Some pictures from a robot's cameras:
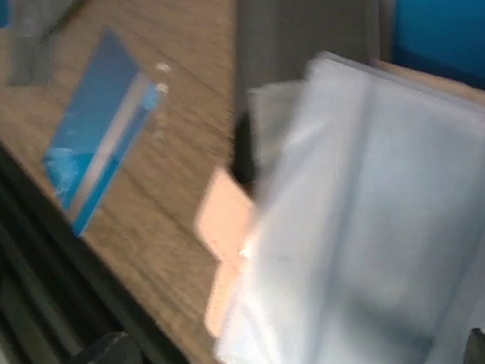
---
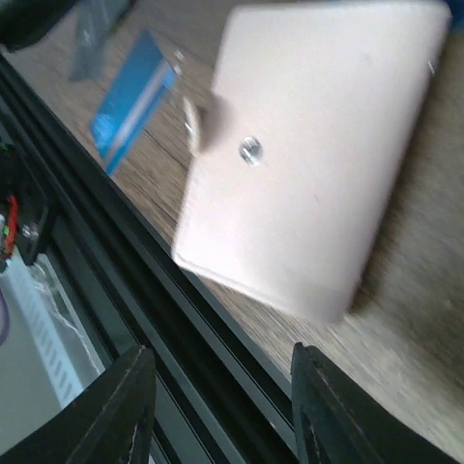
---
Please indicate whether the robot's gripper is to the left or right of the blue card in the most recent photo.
Right
